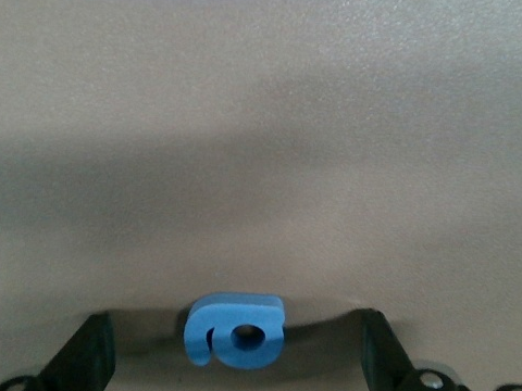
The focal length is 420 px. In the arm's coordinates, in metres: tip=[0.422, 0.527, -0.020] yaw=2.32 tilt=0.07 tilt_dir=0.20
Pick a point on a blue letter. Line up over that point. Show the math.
Blue letter: at (235, 332)
Where the gripper would land: (237, 318)
Offset right in the picture ≈ 0.001 m
Offset up in the picture ≈ 0.006 m (as if seen from straight overhead; perspective puts the point's pixel below the landing spot)
Picture right, in the arm's axes = (cos(yaw), sin(yaw)) = (cos(2.32), sin(2.32)) = (-0.681, 0.732)
Picture up, in the arm's axes = (-sin(yaw), cos(yaw)) = (-0.732, -0.681)
Move = offset right × picture right + offset up × picture up = 0.001 × (-0.681, 0.732) + 0.006 × (-0.732, -0.681) = (-0.005, -0.003) m
New position = tip + move = (0.422, 0.527) + (-0.005, -0.003) = (0.417, 0.524) m
Length of the move = √((-0.005)² + (-0.003)²) = 0.006 m
Lined up before the move (within 0.02 m)? 0.006 < 0.02, so yes
